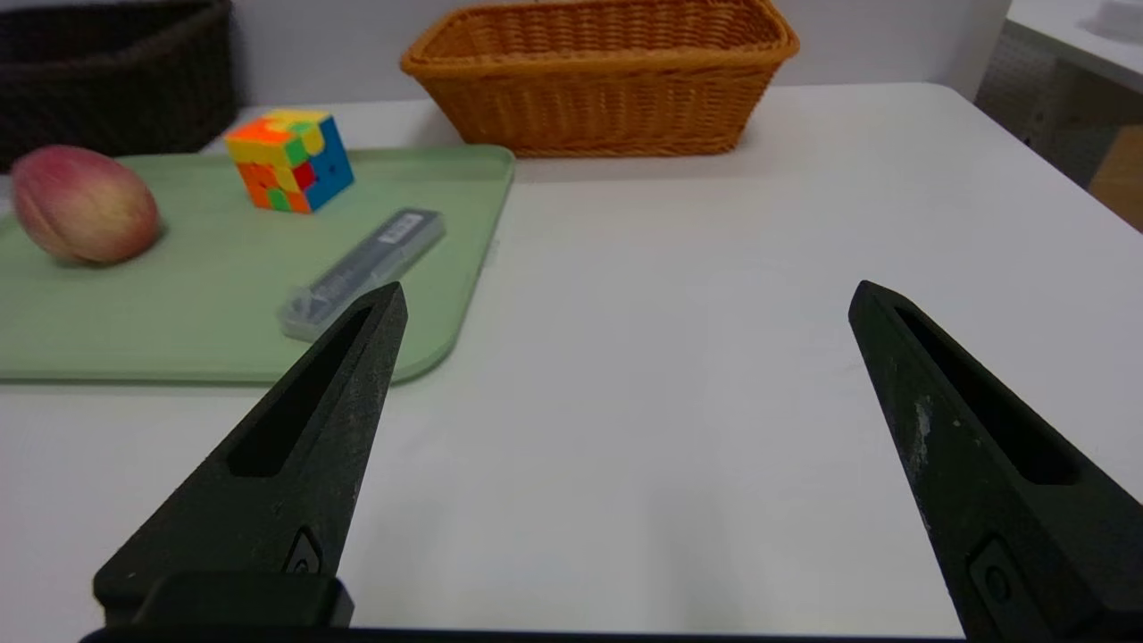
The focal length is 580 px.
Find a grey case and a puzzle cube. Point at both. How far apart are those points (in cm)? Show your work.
Grey case: at (365, 269), depth ≈ 33.8 cm
Puzzle cube: at (290, 161), depth ≈ 40.0 cm
Difference across the image ≈ 11.1 cm
Depth difference = 40.0 - 33.8 = 6.2 cm
Distance = √(difference across the image² + depth difference²) = √(11.1² + 6.2²) = 12.7 cm
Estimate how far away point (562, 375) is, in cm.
28.6
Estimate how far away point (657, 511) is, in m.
0.226
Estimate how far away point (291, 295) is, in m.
0.322
